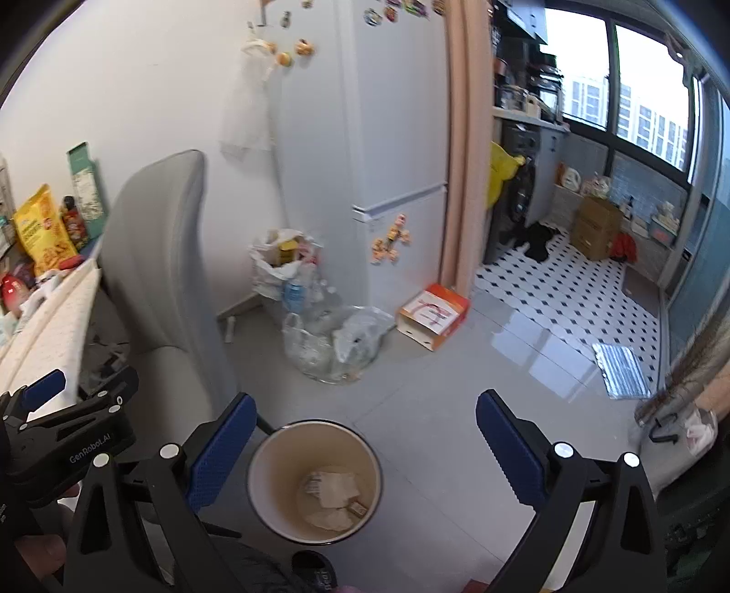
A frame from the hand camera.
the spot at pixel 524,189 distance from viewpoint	136 cm
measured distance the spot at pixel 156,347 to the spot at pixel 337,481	60 cm
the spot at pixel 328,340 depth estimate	98 cm
